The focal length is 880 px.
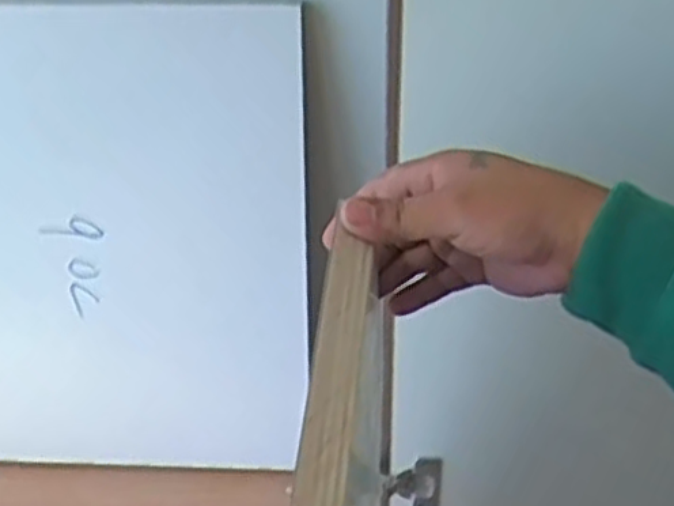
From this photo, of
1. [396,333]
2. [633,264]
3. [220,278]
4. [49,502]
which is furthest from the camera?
[49,502]

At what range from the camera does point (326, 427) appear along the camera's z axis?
0.37 meters

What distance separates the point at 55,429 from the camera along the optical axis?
89.0 centimetres

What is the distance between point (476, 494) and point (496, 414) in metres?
0.11

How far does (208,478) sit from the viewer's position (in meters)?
0.89

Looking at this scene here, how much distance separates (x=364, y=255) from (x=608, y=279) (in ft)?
0.39

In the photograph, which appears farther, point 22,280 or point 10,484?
point 10,484

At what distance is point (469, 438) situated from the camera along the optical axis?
2.368 feet

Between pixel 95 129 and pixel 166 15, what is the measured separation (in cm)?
12.0

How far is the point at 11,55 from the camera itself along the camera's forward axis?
731mm

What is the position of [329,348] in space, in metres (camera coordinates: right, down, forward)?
(-0.003, 0.044, 0.405)

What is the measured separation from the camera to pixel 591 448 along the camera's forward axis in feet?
2.24

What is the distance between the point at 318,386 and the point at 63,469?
624mm

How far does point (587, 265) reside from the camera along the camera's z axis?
420mm

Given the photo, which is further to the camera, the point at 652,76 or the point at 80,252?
the point at 80,252

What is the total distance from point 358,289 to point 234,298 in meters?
0.39

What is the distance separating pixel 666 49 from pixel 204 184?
0.38 metres

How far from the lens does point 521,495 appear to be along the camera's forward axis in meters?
0.74

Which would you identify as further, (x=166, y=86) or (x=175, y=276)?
(x=175, y=276)

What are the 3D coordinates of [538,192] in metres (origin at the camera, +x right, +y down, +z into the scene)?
(0.100, -0.030, 0.443)

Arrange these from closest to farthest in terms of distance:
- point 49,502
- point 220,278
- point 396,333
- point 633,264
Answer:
point 633,264 < point 396,333 < point 220,278 < point 49,502

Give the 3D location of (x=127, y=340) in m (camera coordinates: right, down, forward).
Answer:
(-0.202, 0.084, 0.844)

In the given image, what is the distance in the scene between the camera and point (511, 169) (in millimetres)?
449
